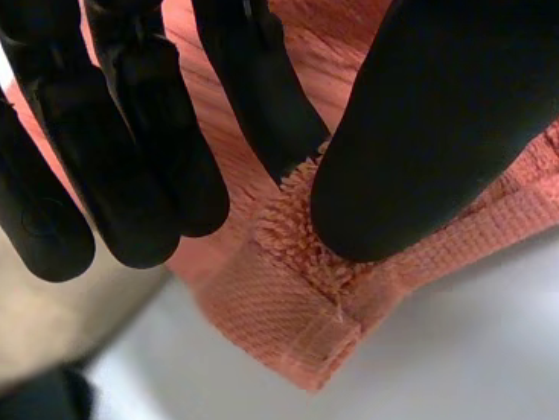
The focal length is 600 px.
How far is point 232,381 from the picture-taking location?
157 mm

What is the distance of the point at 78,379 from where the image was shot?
0.564 feet

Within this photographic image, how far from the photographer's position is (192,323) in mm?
174

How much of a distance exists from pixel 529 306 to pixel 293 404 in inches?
2.33

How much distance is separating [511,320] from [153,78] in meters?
0.10

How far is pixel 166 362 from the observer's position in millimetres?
169

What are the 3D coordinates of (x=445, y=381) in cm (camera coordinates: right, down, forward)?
(3.7, 3.9, 13.7)

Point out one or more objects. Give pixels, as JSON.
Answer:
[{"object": "towel", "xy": [300, 315]}]

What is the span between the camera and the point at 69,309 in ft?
0.59

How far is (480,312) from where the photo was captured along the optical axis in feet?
0.47

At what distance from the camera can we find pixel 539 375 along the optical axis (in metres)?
0.13

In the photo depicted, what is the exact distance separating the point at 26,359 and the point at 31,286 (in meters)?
0.03

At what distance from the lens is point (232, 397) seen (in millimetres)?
154

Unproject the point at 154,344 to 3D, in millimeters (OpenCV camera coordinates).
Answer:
(-38, 41, 175)

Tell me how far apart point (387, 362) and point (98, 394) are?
0.282 ft
